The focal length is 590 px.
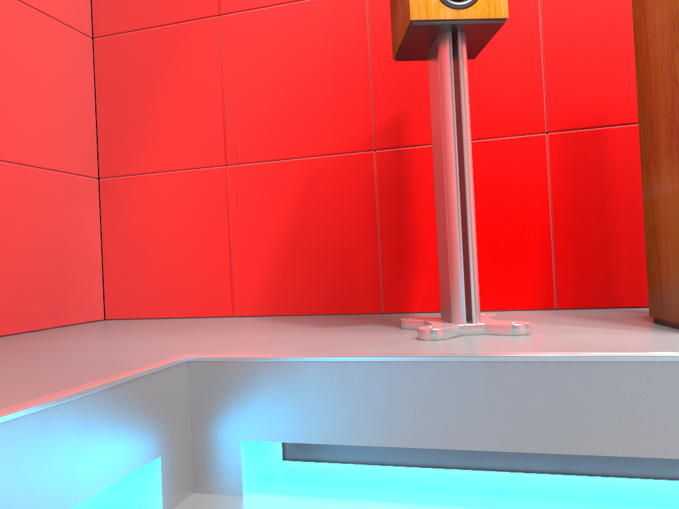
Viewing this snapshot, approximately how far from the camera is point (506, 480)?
108 cm

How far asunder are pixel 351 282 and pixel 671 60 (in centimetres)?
103

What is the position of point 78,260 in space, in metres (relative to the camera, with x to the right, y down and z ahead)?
(-0.87, 0.02, 1.96)

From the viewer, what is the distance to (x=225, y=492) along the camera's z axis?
42.1 inches

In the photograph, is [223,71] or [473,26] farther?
[223,71]

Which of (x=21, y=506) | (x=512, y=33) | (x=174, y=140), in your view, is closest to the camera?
(x=21, y=506)

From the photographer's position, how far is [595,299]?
163cm

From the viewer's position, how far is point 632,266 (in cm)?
160

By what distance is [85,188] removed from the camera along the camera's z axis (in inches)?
79.3

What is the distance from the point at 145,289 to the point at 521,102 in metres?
1.36

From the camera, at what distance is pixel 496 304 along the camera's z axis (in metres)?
1.70

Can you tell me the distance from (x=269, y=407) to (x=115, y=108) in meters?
1.44

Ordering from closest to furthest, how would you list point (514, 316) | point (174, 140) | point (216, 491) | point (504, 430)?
1. point (504, 430)
2. point (216, 491)
3. point (514, 316)
4. point (174, 140)

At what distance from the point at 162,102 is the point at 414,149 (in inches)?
34.9

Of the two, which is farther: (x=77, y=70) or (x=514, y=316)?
(x=77, y=70)

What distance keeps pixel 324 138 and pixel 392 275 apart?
0.48 m

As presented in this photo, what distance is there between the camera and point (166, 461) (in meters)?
1.01

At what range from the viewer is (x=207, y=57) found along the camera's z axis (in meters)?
1.96

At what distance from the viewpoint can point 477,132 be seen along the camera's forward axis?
1.71 metres

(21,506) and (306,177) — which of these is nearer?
(21,506)

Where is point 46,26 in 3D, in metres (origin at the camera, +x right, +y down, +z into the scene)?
(-0.94, -0.73, 1.88)

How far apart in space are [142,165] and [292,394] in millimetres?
1290

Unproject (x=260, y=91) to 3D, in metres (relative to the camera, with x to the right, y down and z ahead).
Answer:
(-0.26, -0.53, 1.91)
